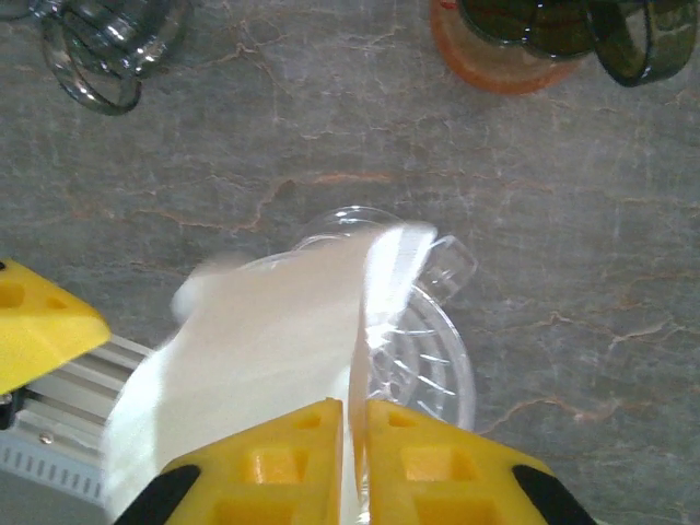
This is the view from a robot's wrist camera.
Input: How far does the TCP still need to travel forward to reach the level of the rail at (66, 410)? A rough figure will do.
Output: about 203 mm
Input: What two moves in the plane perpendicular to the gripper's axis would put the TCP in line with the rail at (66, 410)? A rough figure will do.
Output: left by 250 mm, then down by 206 mm
